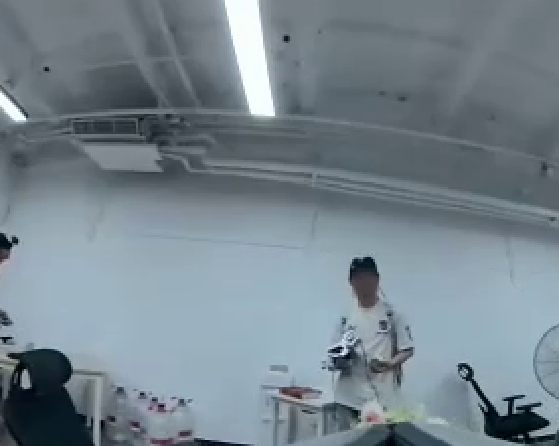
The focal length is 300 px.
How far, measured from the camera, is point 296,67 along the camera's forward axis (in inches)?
122.50

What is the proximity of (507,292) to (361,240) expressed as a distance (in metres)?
1.887

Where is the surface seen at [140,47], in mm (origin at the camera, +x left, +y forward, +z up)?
(1307, 2701, 1559)

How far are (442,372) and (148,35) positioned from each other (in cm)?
437.7

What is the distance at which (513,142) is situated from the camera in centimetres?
316.2

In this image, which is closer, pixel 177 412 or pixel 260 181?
pixel 177 412

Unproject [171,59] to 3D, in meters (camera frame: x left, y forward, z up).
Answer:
(1.056, 2.844, 1.497)

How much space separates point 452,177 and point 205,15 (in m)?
3.165

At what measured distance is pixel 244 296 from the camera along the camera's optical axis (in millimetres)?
3208

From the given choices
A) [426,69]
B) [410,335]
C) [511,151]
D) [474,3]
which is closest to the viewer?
[410,335]

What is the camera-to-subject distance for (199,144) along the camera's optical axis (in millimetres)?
3375

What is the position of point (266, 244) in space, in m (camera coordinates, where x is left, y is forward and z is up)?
(0.147, 3.416, -0.227)

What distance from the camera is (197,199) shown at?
12.321 ft

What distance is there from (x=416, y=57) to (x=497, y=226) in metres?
2.247

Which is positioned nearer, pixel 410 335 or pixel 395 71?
pixel 410 335

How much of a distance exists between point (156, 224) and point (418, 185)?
9.604ft

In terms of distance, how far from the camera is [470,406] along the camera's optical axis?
240.3cm

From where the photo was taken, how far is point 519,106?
8.748ft

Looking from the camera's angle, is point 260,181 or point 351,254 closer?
point 351,254

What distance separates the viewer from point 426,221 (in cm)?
330.8

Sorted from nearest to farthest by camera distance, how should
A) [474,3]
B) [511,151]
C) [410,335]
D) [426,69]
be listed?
1. [410,335]
2. [474,3]
3. [511,151]
4. [426,69]

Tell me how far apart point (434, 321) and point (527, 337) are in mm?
1249

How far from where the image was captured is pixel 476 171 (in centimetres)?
337.5
